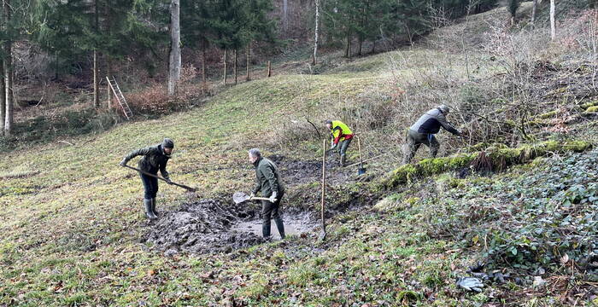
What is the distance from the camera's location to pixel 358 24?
32781 mm

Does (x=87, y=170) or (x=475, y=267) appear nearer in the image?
(x=475, y=267)

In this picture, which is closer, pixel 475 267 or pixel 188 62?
pixel 475 267

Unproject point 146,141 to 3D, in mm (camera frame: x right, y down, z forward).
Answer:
(-7057, -534, 18625)

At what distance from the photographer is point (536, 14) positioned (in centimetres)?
3119

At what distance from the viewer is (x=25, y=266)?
7.37 m

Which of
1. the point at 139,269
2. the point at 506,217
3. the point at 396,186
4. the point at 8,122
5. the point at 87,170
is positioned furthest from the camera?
the point at 8,122

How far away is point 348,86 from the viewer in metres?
20.4

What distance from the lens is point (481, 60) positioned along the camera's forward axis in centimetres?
1296

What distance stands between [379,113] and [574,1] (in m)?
20.5

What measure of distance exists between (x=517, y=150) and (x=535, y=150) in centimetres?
33

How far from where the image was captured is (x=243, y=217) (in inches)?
395

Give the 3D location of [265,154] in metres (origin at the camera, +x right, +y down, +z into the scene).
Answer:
(-1.26, 0.05, 15.04)

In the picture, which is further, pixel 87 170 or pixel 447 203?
pixel 87 170

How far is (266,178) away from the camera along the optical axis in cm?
803

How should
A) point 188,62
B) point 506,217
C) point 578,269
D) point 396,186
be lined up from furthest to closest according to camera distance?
point 188,62, point 396,186, point 506,217, point 578,269

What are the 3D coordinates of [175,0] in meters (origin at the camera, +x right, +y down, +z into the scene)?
(-7.73, -9.61, 25.22)

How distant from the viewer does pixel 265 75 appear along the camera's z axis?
1267 inches

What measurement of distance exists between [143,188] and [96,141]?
10.3 metres

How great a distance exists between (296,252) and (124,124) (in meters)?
18.7

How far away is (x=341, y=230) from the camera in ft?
24.7

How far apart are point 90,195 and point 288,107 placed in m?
11.0

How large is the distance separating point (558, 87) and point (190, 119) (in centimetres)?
1737
